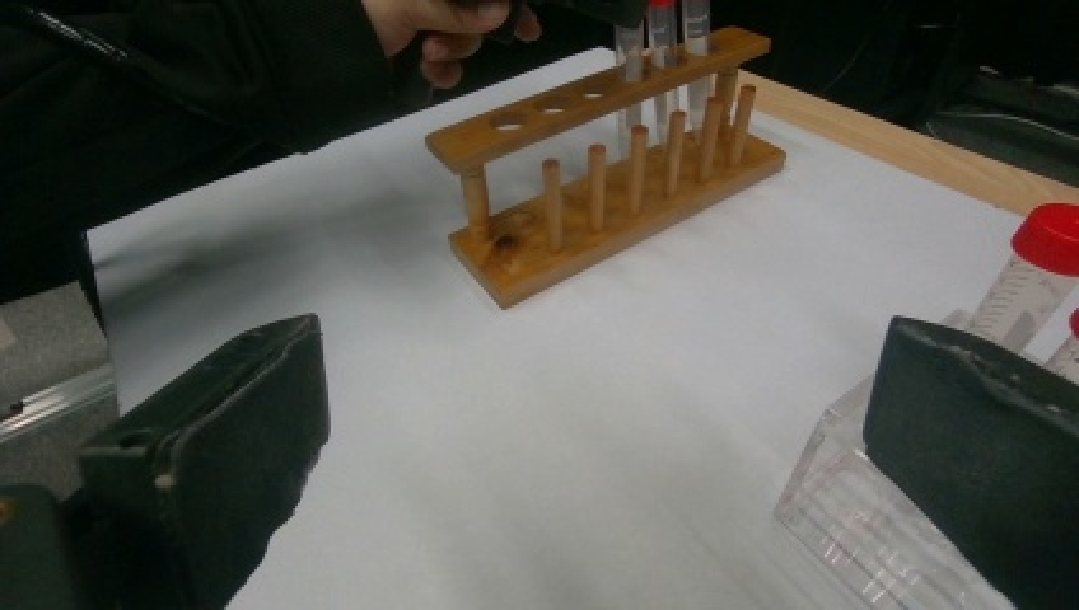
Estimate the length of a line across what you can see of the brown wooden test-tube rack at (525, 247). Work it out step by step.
True span ~ 19.2 cm
Edges: (469, 220), (749, 112)
Apparent span = sqrt((749 - 469)**2 + (220 - 112)**2) = 300 px
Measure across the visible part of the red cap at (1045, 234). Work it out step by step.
True span ~ 1.9 cm
Edges: (1045, 204), (1045, 268)
Apparent span = 268 - 204 = 64 px
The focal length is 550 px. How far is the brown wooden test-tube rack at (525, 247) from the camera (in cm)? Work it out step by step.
Depth = focal length * true span / apparent span = 550 * 19.2 / 300 = 35.2 cm
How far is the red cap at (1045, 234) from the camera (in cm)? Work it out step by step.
Depth = focal length * true span / apparent span = 550 * 1.9 / 64 = 16.3 cm
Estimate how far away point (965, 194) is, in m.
0.399
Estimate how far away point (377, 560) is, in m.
0.224
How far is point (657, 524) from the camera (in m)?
0.227
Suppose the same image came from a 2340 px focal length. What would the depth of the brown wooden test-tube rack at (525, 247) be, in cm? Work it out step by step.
Depth = focal length * true span / apparent span = 2340 * 19.2 / 300 = 149.8 cm
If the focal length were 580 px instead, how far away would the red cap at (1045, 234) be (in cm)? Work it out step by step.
Depth = focal length * true span / apparent span = 580 * 1.9 / 64 = 17.2 cm
